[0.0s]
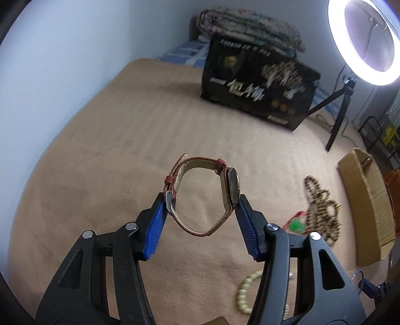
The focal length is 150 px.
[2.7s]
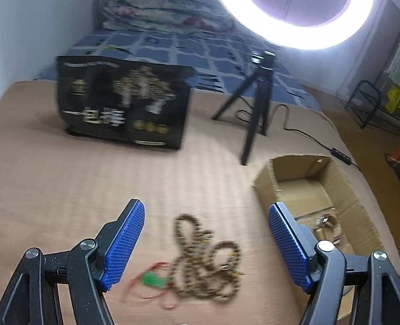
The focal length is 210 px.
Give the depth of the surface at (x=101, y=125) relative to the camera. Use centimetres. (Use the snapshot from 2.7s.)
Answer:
Around 32.2cm
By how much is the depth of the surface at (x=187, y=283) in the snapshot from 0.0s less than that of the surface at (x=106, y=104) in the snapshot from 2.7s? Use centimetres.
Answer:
18.0cm
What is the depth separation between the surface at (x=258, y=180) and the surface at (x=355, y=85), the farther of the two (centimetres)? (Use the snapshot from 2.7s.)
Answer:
Around 134.0cm
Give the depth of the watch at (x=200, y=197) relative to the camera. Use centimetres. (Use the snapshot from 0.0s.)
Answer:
Around 18.6cm
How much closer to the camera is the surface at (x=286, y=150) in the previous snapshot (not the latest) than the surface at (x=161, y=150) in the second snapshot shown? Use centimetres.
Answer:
9.8cm
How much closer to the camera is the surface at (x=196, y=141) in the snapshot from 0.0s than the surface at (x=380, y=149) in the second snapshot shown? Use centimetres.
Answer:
104.5cm
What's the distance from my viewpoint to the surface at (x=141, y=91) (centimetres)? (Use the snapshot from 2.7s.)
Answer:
Around 29.5cm
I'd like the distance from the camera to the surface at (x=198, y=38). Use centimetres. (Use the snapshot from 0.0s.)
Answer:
Around 80.0cm
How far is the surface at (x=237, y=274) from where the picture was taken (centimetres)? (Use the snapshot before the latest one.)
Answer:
Around 13.3cm
